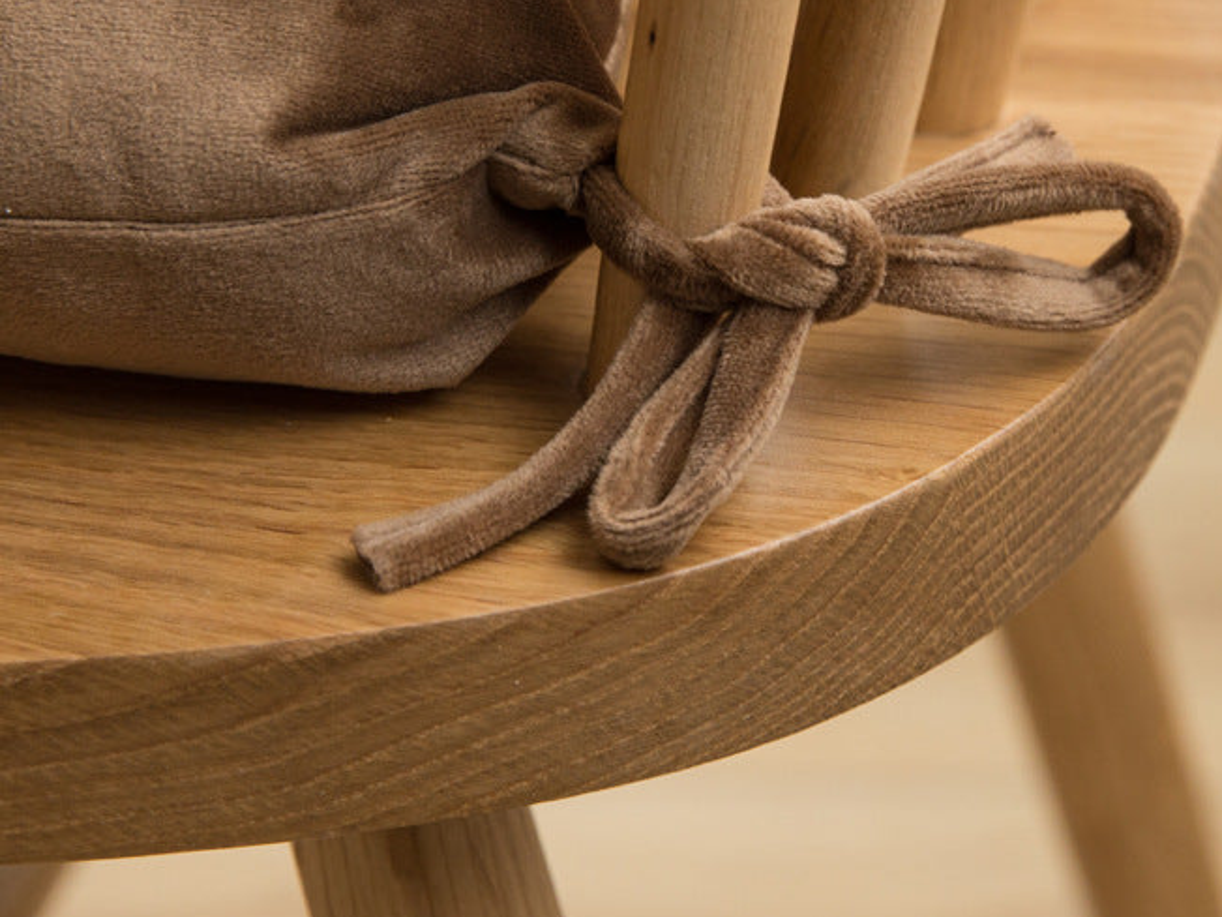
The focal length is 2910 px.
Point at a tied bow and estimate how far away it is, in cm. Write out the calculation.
Pixel: (765, 323)
Opposite edges: (355, 537), (1136, 171)
Size in the image = √((1136 − 355)² + (537 − 171)²) = 863 px
Real size ≈ 12.8 cm
Distance = focal length × real size / size in the image = 2910 × 12.8 / 863 = 43.2 cm
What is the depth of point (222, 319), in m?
0.426
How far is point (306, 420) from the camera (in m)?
0.455
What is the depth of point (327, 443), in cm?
45.1
